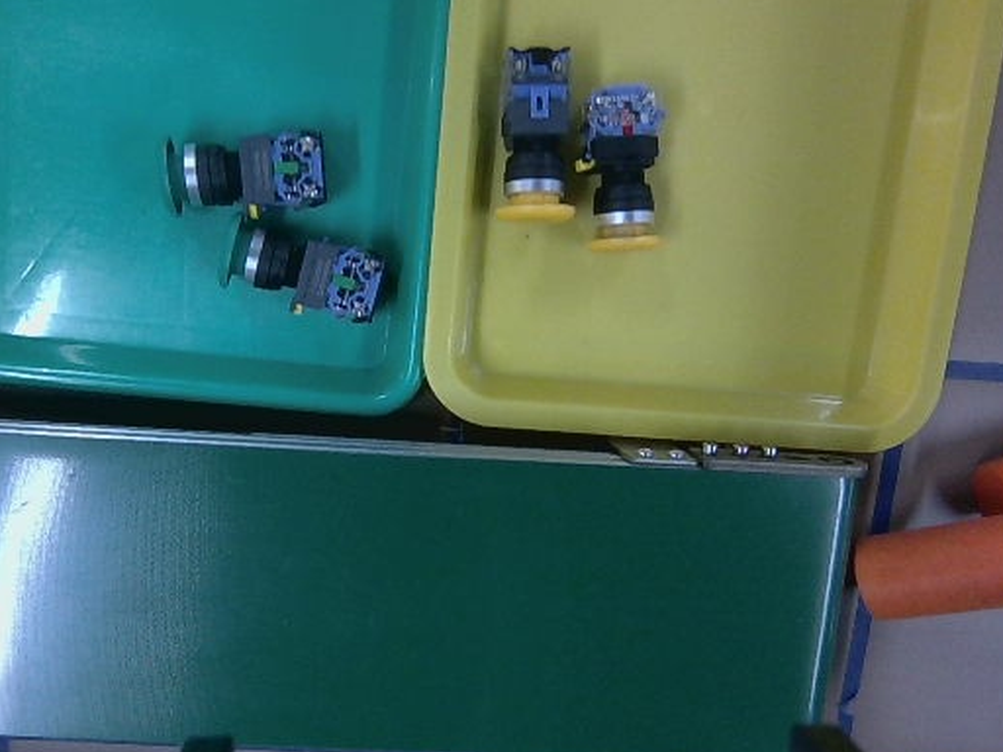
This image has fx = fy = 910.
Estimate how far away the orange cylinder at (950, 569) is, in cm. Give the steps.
Actual span ~ 4.5 cm
Endpoints: (944, 525), (957, 612)
Span in pixels = sqrt((957 - 944)**2 + (612 - 525)**2) = 88 px
Distance = focal length * actual span / span in pixels = 910 * 4.5 / 88 = 46.5 cm
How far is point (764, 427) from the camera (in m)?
0.46
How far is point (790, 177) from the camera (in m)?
0.46
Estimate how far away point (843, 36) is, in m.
0.45
